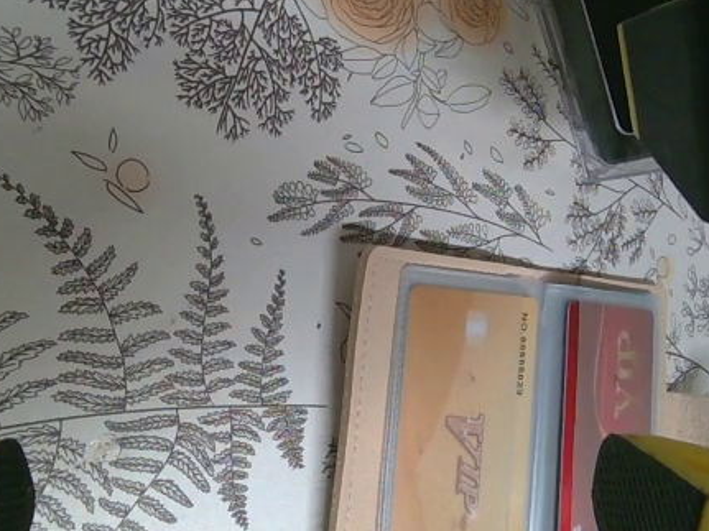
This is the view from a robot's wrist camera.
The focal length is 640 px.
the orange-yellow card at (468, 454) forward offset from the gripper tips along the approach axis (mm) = 65
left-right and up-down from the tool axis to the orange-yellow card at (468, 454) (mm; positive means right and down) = (46, 63)
